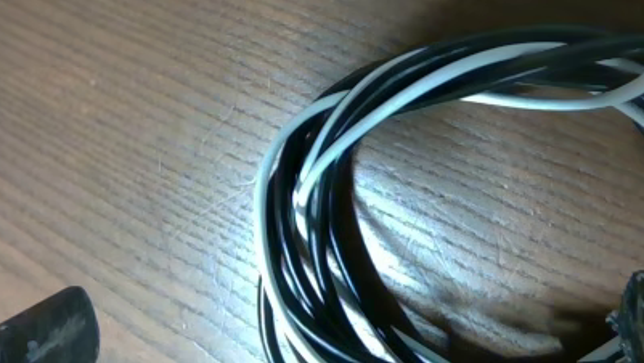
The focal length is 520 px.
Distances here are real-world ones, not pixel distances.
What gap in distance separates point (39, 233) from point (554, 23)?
0.603ft

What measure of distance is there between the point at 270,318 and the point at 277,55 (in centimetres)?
8.0

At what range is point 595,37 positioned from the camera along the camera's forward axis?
0.103 metres

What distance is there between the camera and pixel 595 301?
5.24 inches

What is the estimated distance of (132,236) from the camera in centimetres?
18.0

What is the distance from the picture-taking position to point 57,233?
0.191 meters

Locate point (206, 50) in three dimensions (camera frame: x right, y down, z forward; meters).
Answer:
(-0.034, -0.038, 0.152)

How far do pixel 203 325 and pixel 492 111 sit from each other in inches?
4.60

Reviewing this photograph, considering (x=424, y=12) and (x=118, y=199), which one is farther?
(x=118, y=199)

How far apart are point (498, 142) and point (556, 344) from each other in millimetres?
57

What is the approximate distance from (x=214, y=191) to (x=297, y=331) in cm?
4.9

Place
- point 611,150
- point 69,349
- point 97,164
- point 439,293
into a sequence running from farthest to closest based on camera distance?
point 97,164 > point 439,293 > point 611,150 > point 69,349

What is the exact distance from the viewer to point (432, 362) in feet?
0.484

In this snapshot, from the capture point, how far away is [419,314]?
0.151 metres

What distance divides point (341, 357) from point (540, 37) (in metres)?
0.097

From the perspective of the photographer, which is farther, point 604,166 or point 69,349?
point 604,166

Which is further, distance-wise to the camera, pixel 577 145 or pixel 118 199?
pixel 118 199

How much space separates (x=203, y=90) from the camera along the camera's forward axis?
156mm

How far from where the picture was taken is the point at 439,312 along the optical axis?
149 millimetres

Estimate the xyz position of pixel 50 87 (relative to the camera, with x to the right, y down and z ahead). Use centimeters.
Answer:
(-9.0, -3.1, 17.5)

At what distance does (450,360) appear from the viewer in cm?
15.1

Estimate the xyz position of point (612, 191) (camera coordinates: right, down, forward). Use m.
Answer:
(0.071, 0.003, 0.125)

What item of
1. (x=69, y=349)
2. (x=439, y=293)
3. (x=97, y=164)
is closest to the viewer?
(x=69, y=349)
